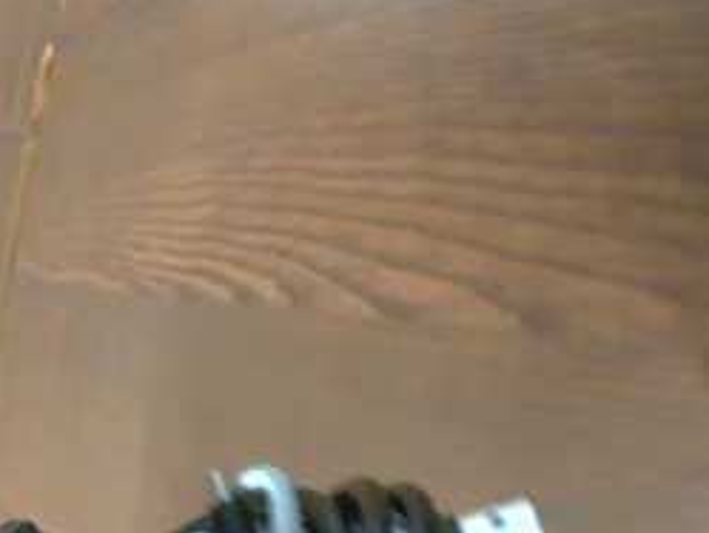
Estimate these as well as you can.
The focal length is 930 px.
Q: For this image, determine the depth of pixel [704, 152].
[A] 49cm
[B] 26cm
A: B
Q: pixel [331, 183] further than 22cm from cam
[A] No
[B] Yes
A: B
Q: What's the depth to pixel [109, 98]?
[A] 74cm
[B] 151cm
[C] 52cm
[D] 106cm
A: A
